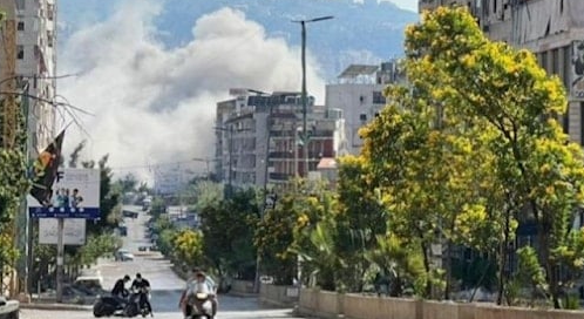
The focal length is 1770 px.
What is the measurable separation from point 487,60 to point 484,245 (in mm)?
11101

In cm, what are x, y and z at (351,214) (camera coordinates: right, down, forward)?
(239, 220, 7116)

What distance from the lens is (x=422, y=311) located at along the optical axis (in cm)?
4390

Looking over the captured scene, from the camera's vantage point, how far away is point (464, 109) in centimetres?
3688

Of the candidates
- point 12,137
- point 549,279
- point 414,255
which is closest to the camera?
point 549,279

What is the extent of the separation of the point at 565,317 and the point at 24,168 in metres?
31.2

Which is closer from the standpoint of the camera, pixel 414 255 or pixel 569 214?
pixel 569 214

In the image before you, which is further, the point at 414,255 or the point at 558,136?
the point at 414,255

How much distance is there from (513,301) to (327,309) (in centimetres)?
2584

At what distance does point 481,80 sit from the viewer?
36.0m

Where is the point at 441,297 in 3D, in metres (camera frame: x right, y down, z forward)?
(4.43, 4.09, 52.36)

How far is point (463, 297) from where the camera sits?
2824 inches

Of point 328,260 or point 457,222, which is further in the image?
point 328,260

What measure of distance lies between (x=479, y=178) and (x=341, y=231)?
3254 cm

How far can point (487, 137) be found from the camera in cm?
3697

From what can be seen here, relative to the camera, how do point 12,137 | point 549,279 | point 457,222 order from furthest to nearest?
point 12,137
point 457,222
point 549,279

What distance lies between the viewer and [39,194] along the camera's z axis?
77314mm

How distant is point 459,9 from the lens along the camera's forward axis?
40.2 meters

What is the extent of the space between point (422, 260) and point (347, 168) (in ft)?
40.4

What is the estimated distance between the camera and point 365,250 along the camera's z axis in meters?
71.3

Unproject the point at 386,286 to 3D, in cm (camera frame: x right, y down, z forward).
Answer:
(413, 556, 7732)

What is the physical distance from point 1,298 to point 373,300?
46.8ft

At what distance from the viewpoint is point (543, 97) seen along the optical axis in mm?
35641
